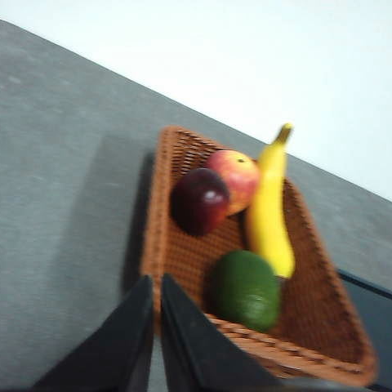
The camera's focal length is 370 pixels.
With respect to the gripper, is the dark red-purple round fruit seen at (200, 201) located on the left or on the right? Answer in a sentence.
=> The dark red-purple round fruit seen at (200, 201) is positioned to the gripper's right.
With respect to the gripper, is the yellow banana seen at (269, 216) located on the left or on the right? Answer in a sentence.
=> The yellow banana seen at (269, 216) is positioned to the gripper's right.
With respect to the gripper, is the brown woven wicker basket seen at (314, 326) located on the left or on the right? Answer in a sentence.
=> The brown woven wicker basket seen at (314, 326) is positioned to the gripper's right.
